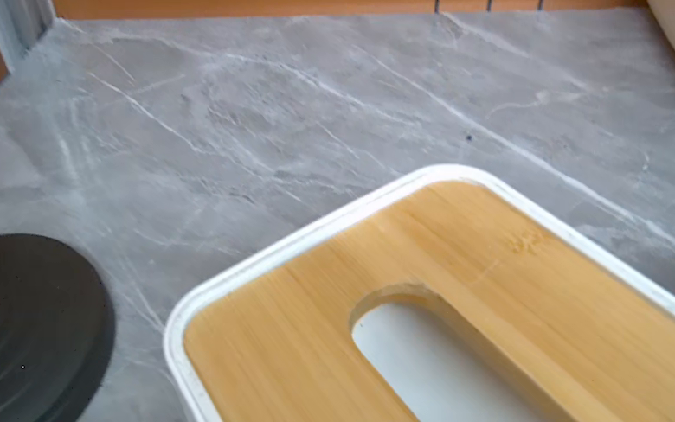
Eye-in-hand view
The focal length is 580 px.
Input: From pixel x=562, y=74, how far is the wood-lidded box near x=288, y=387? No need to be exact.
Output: 0.28 meters
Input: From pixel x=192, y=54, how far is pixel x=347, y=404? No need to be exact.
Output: 0.31 meters
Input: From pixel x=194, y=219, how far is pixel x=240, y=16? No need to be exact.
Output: 0.24 meters
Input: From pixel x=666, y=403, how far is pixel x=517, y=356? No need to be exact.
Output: 0.03 meters
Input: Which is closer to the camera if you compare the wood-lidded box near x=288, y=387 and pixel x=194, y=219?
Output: the wood-lidded box near x=288, y=387
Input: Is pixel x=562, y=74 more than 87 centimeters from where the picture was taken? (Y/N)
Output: N
